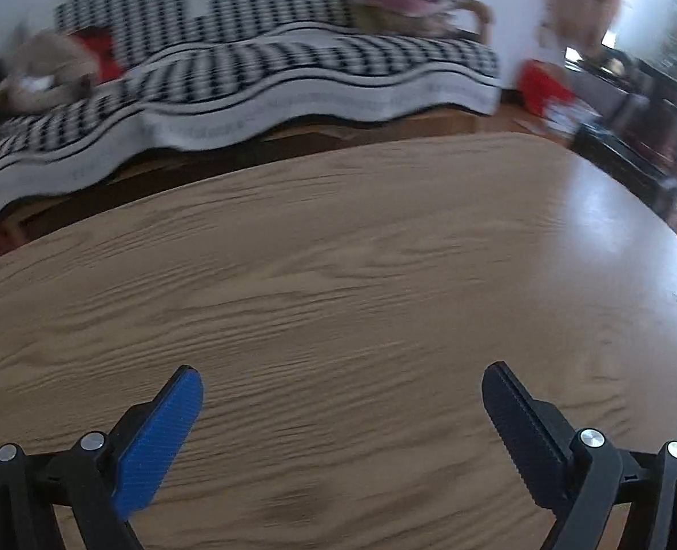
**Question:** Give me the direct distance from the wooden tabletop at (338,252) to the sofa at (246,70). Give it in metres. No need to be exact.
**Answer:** They're about 0.69 m apart.

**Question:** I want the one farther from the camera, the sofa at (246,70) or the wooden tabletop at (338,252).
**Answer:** Farther: the sofa

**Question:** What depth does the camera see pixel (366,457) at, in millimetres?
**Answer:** About 193 mm.

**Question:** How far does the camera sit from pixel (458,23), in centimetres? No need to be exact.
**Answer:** Somewhere near 99 cm.

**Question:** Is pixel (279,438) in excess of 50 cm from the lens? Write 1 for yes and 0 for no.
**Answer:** 0

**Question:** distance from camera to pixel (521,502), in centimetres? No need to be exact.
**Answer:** Somewhere near 16 cm.

